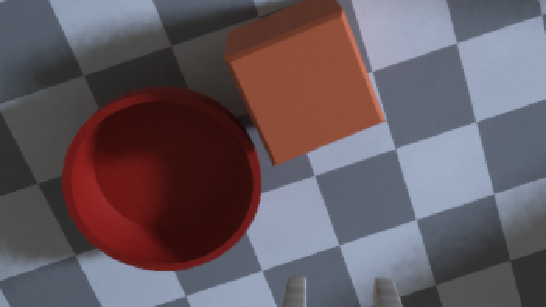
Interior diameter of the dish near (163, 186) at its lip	5 cm
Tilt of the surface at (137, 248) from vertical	7 degrees
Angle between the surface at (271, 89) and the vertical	90 degrees
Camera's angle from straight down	23 degrees
